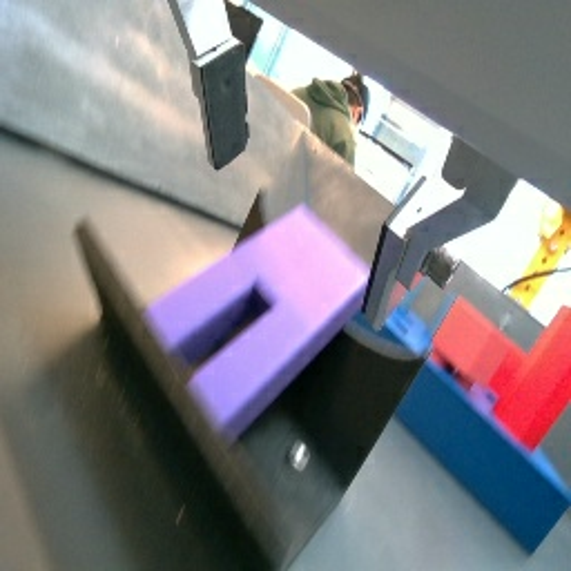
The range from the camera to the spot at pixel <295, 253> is 178 millimetres.
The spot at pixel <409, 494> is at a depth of 235 millimetres.
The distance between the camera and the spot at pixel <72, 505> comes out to 103 millimetres.
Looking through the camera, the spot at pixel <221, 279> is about 161 millimetres away.
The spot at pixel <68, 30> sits 286 millimetres from the camera.
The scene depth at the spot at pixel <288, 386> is 197 millimetres.
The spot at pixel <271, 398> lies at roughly 149 millimetres from the camera.
